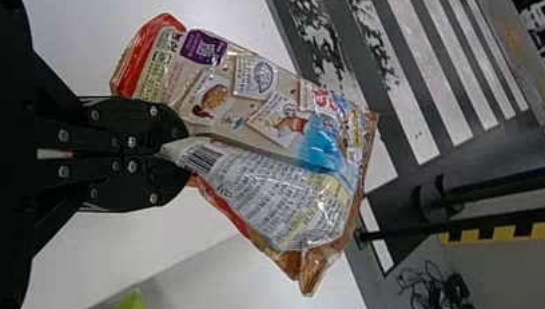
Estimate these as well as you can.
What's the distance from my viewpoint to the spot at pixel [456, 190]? 223 cm
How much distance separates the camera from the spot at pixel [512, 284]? 166 cm
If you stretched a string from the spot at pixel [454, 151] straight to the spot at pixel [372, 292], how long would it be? 172 cm
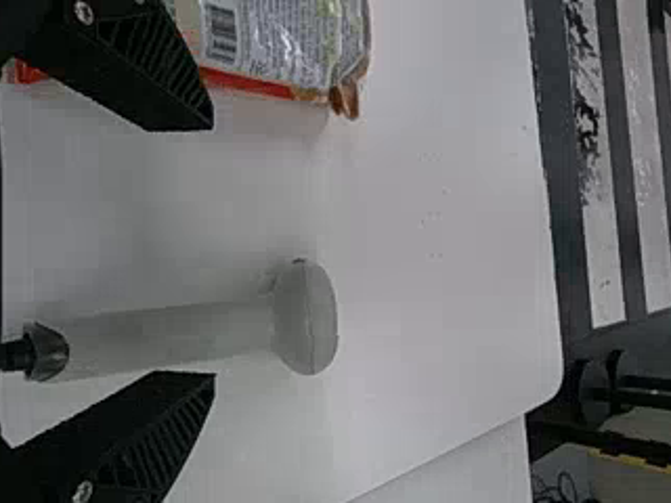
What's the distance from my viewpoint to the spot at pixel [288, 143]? 33 cm
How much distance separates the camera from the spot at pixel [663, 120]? 302 cm
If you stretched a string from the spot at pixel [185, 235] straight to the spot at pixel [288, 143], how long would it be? 10 cm
